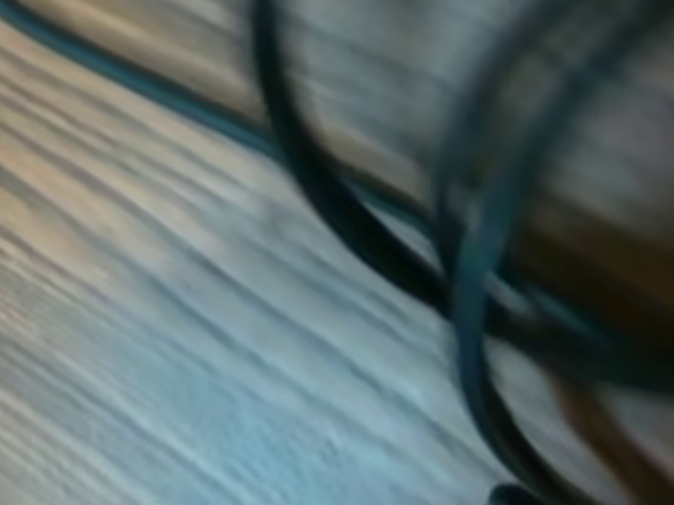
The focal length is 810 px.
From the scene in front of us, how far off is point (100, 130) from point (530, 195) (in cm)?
6.9

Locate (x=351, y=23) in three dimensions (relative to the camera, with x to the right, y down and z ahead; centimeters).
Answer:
(0.2, -3.2, 11.5)

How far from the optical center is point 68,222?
140mm

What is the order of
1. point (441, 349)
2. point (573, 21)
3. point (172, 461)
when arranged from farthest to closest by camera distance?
1. point (172, 461)
2. point (441, 349)
3. point (573, 21)

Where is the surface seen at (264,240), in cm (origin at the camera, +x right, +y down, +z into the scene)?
(-1.2, -0.2, 13.1)

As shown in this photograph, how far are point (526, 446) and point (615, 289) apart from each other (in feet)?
0.090

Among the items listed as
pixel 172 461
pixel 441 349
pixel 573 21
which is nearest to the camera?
pixel 573 21

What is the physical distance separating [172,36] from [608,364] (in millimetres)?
79

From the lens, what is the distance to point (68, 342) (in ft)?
0.491

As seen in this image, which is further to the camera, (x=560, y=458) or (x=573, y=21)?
(x=560, y=458)

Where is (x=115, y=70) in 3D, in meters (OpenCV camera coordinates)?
(-0.036, -0.030, 0.127)

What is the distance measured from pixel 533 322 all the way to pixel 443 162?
0.085ft

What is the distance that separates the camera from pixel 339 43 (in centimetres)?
11.7

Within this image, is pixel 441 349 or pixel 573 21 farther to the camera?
pixel 441 349

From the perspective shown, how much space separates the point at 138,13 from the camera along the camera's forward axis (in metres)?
0.123

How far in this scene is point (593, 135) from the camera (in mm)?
112

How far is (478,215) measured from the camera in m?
0.119

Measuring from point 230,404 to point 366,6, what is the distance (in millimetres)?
72

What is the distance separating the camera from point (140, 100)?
12.8cm

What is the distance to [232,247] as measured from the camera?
0.133m

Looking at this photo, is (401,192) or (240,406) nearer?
(401,192)

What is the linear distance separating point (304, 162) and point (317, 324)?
1.06 inches

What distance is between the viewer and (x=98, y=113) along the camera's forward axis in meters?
0.131
